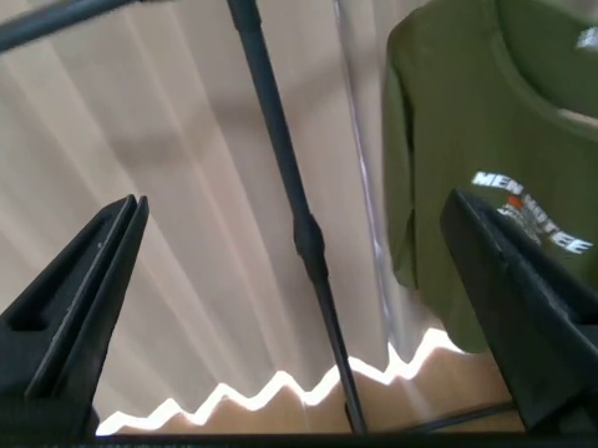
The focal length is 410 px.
| depth of the surface at (445, 28) | 0.416 meters |
| depth of the surface at (115, 125) | 0.567 meters |
| depth of the surface at (176, 121) | 0.582 meters |
| depth of the surface at (313, 401) | 1.132 meters |
| depth of the surface at (259, 418) | 1.128 meters |
| depth of the surface at (303, 349) | 1.018 meters |
| the surface at (212, 123) z-depth | 0.600 meters |
